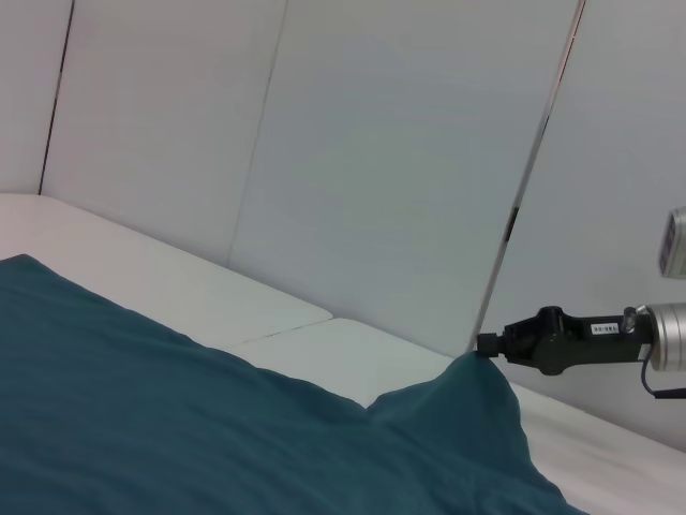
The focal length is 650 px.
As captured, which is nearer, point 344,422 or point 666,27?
point 344,422

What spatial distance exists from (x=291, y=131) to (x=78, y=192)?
1.348 feet

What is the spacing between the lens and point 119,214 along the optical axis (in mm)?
1059

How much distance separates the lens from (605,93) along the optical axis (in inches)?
28.52

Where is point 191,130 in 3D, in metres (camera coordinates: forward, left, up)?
(0.984, 0.217, 0.198)

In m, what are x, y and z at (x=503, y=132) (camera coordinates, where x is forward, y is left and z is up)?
(0.776, -0.198, 0.153)

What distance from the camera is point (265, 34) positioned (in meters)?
0.913

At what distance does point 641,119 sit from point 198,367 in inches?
20.87

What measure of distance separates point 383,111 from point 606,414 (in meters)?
0.454

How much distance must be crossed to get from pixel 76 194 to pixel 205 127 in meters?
0.278

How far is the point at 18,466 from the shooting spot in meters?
0.379

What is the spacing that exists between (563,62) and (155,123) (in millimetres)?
597

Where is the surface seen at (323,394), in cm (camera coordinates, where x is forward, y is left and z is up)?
(54.6, 1.0, -11.1)

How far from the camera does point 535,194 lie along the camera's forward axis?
768mm

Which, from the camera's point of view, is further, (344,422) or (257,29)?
(257,29)

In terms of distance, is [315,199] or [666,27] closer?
[666,27]

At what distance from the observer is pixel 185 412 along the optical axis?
0.491 metres

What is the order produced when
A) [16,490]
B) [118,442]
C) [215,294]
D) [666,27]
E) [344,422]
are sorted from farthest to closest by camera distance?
[215,294] → [666,27] → [344,422] → [118,442] → [16,490]

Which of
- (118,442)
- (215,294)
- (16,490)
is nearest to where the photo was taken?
(16,490)

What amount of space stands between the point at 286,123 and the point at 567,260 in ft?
1.360

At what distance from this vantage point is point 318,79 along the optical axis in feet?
2.891

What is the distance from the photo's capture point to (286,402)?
0.549m

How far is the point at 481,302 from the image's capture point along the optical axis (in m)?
0.810
